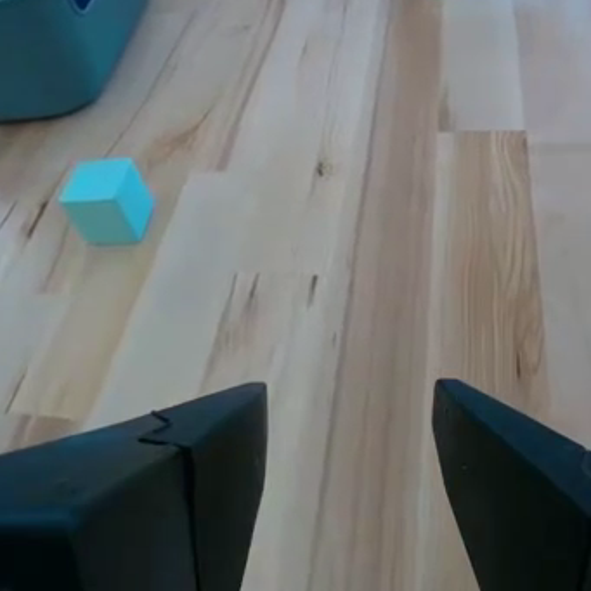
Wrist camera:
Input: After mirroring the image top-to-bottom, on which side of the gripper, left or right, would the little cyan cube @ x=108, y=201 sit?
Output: Left.
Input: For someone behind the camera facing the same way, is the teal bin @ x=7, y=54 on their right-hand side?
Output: No.
